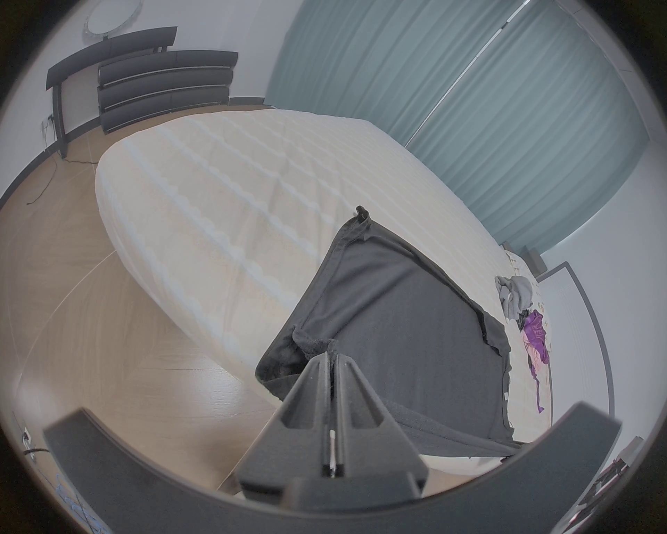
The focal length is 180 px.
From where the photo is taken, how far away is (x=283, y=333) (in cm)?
17.5

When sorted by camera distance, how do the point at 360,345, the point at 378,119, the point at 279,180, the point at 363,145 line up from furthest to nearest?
the point at 378,119, the point at 363,145, the point at 279,180, the point at 360,345

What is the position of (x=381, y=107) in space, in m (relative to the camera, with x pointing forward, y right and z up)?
(1.185, 0.414, 1.351)

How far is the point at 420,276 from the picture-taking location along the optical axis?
0.332 meters

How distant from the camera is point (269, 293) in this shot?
195 mm

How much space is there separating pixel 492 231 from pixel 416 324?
1.824m

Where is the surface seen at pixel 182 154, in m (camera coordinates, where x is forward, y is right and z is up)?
(0.221, -0.258, 0.194)

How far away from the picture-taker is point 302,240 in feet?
0.826

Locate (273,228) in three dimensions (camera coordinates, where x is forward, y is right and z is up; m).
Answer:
(0.237, -0.081, 0.052)

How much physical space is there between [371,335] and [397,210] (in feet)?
1.101

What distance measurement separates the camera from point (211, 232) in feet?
0.631

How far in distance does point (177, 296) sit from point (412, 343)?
0.308 metres

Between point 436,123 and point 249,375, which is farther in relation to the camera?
point 436,123

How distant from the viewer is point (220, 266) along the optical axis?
0.182 meters

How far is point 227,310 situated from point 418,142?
68.21 inches

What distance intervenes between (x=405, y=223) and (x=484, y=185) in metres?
1.458

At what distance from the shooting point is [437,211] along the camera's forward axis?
61.3 centimetres

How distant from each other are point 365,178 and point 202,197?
15.19 inches

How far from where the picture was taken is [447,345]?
10.71 inches

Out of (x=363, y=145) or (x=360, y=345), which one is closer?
(x=360, y=345)

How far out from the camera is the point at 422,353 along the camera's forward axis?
9.51 inches

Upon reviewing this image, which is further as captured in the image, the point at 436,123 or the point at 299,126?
the point at 436,123

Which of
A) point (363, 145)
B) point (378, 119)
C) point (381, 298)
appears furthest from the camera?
point (378, 119)
